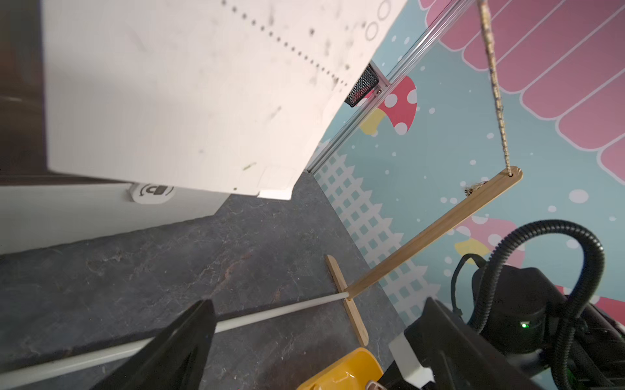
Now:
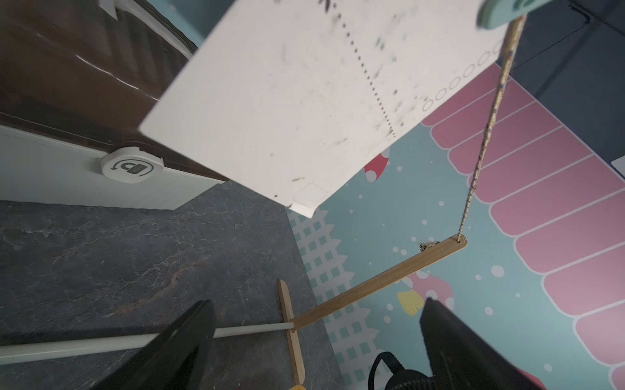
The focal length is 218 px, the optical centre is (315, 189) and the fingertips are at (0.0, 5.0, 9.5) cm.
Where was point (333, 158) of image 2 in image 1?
[276, 135]
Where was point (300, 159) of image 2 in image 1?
[235, 148]
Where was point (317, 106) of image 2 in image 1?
[219, 84]
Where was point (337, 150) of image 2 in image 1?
[277, 123]
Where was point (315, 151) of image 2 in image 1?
[247, 134]
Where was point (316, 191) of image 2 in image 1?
[280, 172]
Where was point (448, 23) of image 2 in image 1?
out of view
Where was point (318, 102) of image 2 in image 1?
[217, 80]
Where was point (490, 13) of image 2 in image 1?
out of view
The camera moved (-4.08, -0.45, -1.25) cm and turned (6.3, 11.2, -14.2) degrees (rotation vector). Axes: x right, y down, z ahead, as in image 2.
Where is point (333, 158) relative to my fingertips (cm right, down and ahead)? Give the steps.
Match in image 1: (276, 135)
Lens distortion: small
Corrected for the turn = (276, 135) rotated by (-6.3, -11.2, 14.2) degrees = (244, 144)
Shift in x = 244 - 333 = -89 px
Pixels from centre = 244 - 315 = -71 px
Depth = (focal length × move right - pixels from centre × move ahead) / shift = (218 × (-4.08) - (-71) × (-1.25)) / (-89) = (-889.44 - 88.75) / (-89) = -978.19 / (-89) = 11.0 cm
Right of the camera ≈ 0.9 cm
Down from the camera ≈ -1.4 cm
From the fingertips = (right, down, depth) - fingertips = (0.9, -1.4, 11.0) - (0.0, 5.0, 9.5) = (0.9, -6.4, 1.5) cm
Between the fingers? no
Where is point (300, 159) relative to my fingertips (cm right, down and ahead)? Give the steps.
Match in image 1: (235, 148)
Lens distortion: small
Corrected for the turn = (235, 148) rotated by (-6.3, -11.2, 14.2) degrees = (196, 145)
Shift in x = 196 - 300 = -104 px
Pixels from centre = 196 - 315 = -119 px
Depth = (focal length × move right - pixels from centre × move ahead) / shift = (218 × (-4.08) - (-119) × (-1.25)) / (-104) = (-889.44 - 148.75) / (-104) = -1038.19 / (-104) = 10.0 cm
Right of the camera = (x - centre x) × depth / focal length = (300 - 315) × 10.0 / 218 = -0.7 cm
Down from the camera = (y - centre y) × depth / focal length = (159 - 189) × 10.0 / 218 = -1.4 cm
From the fingertips = (right, down, depth) - fingertips = (-0.7, -1.4, 10.0) - (0.0, 5.0, 9.5) = (-0.7, -6.4, 0.5) cm
Between the fingers? no
